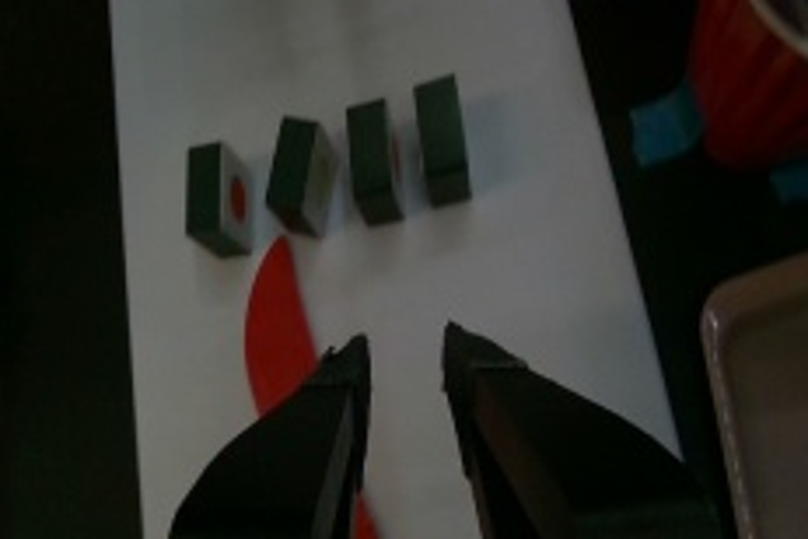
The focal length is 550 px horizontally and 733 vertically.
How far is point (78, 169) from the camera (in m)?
0.349
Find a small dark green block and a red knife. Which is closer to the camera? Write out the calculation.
Small dark green block: at (445, 148), depth: about 26.2 cm
Red knife: at (281, 348), depth: about 29.4 cm
Comparison: 26.2 < 29.4
Closer: small dark green block
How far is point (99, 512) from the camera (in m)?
0.306
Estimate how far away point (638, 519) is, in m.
0.071
